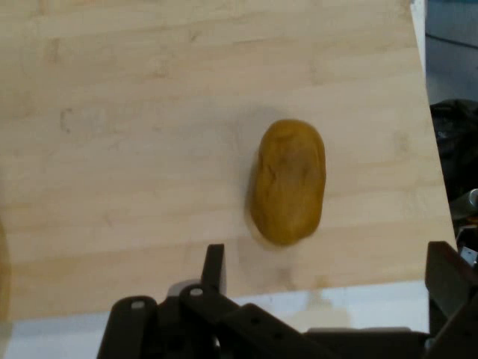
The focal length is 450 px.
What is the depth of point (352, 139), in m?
0.38
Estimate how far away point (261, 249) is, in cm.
35.7
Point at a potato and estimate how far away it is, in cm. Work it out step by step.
Location: (287, 183)
Edge pixels: (280, 244), (296, 120)
Apparent size = sqrt((296 - 280)^2 + (244 - 120)^2) = 125 px
Physical size: about 9.2 cm
Depth = focal length * physical size / apparent size = 450 * 9.2 / 125 = 33.1 cm
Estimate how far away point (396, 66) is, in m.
0.39
